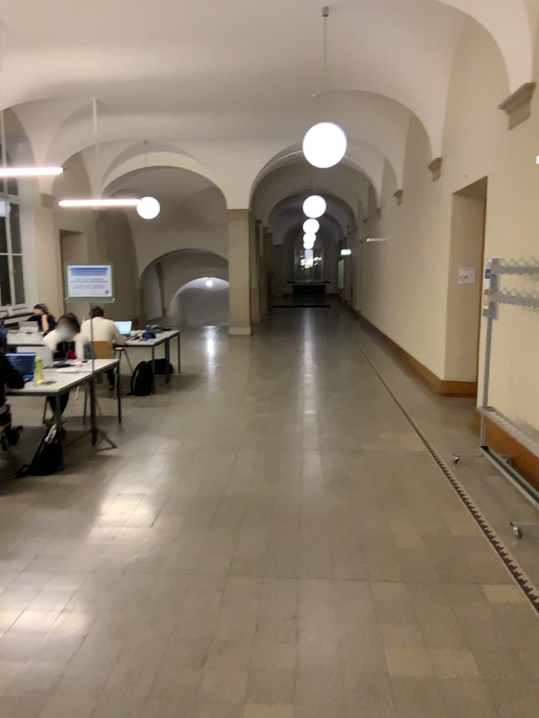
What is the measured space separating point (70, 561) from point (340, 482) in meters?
2.15

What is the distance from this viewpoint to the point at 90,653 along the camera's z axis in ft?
8.80

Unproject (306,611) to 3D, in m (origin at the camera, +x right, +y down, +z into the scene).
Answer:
(0.19, 1.32, 3.02)

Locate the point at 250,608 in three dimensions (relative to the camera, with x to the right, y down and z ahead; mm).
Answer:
(-95, 1321, 3049)

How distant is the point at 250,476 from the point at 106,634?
218 centimetres

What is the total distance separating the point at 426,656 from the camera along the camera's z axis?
2.67m

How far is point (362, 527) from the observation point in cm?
401

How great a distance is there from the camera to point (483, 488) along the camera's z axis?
181 inches

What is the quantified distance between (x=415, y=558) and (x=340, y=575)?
516 mm

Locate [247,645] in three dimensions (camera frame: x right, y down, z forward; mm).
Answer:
(-99, 1363, 2756)

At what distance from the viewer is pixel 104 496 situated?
14.8ft

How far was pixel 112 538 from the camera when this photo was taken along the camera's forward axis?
3820 mm

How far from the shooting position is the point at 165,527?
13.1ft

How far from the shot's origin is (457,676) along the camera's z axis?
8.34 feet

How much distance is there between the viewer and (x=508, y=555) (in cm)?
358
